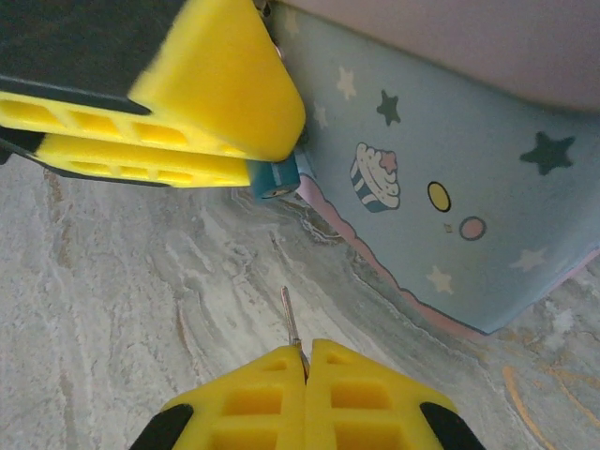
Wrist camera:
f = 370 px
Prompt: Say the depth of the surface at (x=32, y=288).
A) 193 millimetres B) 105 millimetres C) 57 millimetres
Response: A

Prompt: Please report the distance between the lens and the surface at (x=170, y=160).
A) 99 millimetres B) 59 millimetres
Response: A

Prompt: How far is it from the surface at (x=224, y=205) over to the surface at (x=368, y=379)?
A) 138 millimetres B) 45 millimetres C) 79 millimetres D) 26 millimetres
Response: A

